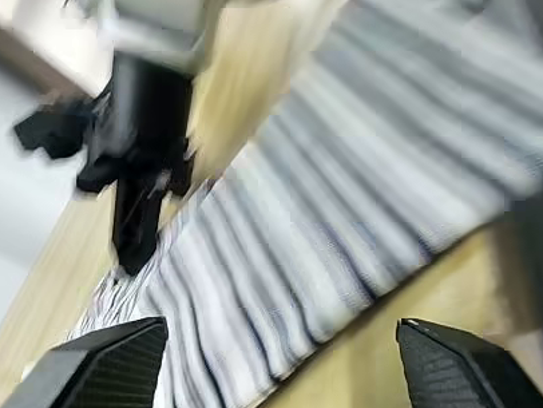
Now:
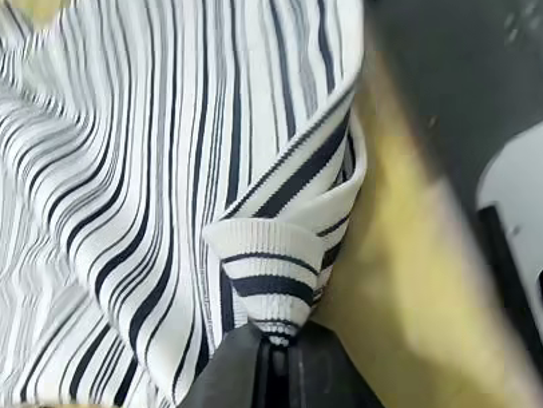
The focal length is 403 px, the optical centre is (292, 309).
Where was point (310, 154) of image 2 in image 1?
moved
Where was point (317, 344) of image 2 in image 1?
on the gripper
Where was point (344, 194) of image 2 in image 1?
moved
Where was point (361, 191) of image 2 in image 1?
moved
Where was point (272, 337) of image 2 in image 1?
moved
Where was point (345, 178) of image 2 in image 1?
moved
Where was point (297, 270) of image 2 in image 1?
moved
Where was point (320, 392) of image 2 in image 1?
on the gripper
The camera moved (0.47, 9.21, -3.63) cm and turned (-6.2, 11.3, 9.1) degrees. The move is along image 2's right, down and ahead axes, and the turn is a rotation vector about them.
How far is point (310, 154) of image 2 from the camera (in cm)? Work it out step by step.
In image 1: it moved, so can't triangulate
Estimated depth ≈ 9.6 cm
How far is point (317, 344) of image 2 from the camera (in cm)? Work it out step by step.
In image 1: it moves with the camera, so can't triangulate
Estimated depth ≈ 7.6 cm
